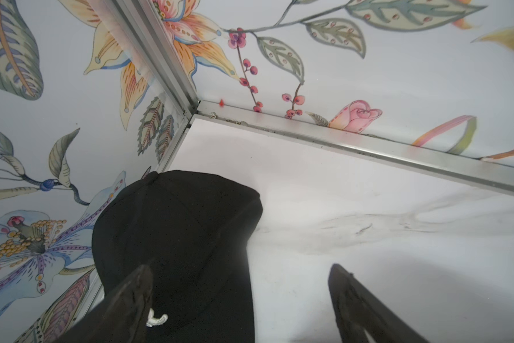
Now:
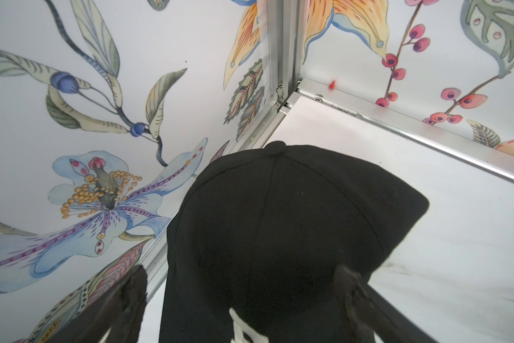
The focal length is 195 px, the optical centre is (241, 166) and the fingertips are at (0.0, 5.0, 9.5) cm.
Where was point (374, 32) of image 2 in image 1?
[225, 65]
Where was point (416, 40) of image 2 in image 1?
[249, 68]
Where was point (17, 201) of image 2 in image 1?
out of view
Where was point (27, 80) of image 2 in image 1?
out of view
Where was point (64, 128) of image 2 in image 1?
out of view
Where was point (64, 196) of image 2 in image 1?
out of view
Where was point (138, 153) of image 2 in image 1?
[54, 202]
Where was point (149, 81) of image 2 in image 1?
[46, 149]
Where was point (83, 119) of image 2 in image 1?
out of view
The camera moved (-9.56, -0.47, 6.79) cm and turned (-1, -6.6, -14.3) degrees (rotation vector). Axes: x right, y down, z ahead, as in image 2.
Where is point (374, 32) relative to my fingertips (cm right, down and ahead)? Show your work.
Same point in image 1: (225, 65)
Lens distortion: small
Without the rotation = (225, 65) rotated by (1, 6.6, 14.3) degrees = (273, 62)
Shift in x = 273 - 374 = -101 px
Pixels from centre = 273 - 241 = 32 px
Depth = (focal length · move right - pixels from centre · move ahead) / shift = (195 · (-9.56) - 32 · 6.79) / (-101) = (-1864.2 - 217.28) / (-101) = -2081.48 / (-101) = 20.6 cm
Right of the camera ≈ 14.2 cm
Down from the camera ≈ -13.3 cm
From the fingertips = (right, down, depth) - fingertips = (14.2, -13.3, 20.6) - (0.0, 5.0, 9.5) = (14.2, -18.3, 11.1) cm
Between the fingers? no
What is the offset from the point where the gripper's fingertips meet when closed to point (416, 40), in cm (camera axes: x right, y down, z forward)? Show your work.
Same point in image 1: (249, 68)
Lens distortion: small
Without the rotation = (249, 68) rotated by (1, 6.6, 14.3) degrees = (297, 70)
Shift in x = 297 - 416 = -119 px
Pixels from centre = 297 - 241 = 56 px
Depth = (focal length · move right - pixels from centre · move ahead) / shift = (195 · (-9.56) - 56 · 6.79) / (-119) = (-1864.2 - 380.24) / (-119) = -2244.44 / (-119) = 18.9 cm
Right of the camera ≈ 17.1 cm
Down from the camera ≈ -11.5 cm
From the fingertips = (right, down, depth) - fingertips = (17.1, -11.5, 18.9) - (0.0, 5.0, 9.5) = (17.1, -16.5, 9.4) cm
Between the fingers? no
